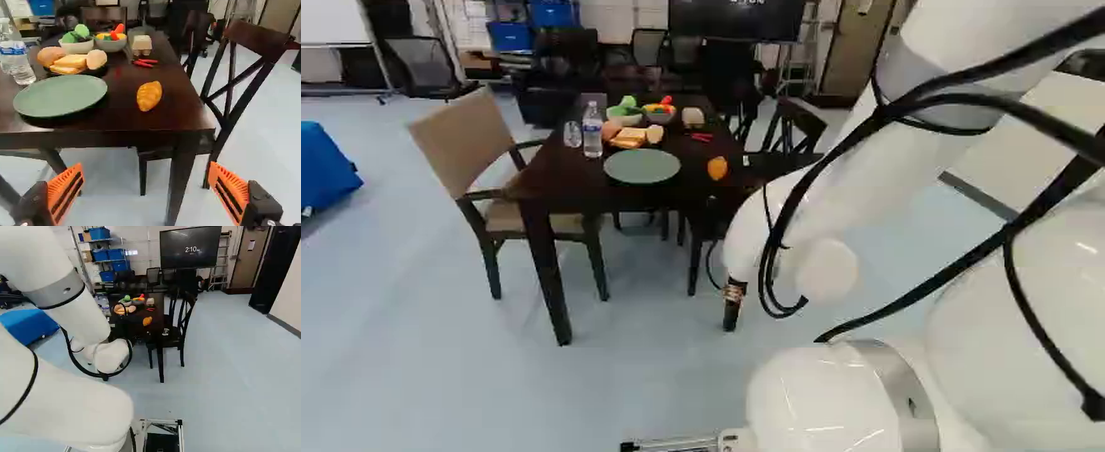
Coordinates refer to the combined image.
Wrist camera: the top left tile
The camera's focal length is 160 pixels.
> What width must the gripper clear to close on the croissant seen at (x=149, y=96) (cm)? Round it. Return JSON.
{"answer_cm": 7}
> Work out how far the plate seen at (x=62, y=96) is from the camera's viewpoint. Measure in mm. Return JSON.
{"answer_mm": 454}
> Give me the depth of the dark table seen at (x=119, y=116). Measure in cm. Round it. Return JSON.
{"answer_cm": 40}
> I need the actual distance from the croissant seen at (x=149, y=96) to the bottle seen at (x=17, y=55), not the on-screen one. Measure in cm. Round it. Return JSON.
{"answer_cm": 42}
